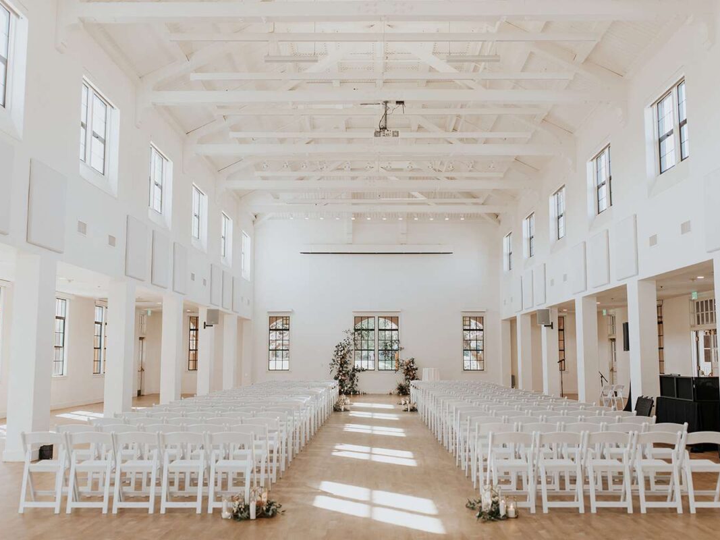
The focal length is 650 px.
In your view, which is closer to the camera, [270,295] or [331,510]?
[331,510]

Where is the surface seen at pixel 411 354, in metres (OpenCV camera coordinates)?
(2.07, 3.42, 26.38)

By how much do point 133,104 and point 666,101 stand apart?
10326 mm

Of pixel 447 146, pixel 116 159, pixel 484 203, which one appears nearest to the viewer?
pixel 116 159

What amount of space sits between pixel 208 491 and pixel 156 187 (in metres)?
10.2

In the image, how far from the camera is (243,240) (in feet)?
82.8

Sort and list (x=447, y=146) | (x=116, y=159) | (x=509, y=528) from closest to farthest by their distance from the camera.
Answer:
(x=509, y=528), (x=116, y=159), (x=447, y=146)

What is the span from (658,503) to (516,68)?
1108 centimetres

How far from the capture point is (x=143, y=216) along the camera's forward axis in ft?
45.7

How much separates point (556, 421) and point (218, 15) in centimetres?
750

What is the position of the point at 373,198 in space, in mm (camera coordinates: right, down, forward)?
(534, -2839, 25823)

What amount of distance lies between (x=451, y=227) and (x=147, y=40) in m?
16.7

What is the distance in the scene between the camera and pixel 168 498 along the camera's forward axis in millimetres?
6686

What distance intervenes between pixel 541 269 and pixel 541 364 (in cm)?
817

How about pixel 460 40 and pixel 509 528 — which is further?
pixel 460 40

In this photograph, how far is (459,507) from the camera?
6850mm

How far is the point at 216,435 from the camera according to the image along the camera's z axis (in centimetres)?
651

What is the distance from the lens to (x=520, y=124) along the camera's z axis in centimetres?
1785

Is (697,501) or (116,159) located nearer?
(697,501)

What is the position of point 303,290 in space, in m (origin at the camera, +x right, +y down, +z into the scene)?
(-2.32, 0.84, 26.78)

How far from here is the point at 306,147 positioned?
16628 millimetres

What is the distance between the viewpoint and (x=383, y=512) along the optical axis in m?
6.67

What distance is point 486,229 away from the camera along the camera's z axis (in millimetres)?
27013
